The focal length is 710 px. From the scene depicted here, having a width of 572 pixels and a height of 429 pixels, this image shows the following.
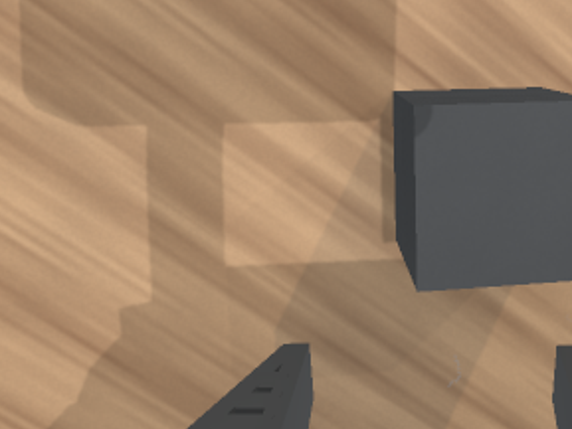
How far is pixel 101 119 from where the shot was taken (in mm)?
154

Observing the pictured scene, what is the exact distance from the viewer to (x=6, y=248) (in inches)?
6.38

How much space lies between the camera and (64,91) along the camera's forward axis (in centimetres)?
15.3

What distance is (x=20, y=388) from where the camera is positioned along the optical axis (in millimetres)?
170

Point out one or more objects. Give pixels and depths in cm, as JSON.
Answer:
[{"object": "block", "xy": [495, 186], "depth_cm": 12.1}]
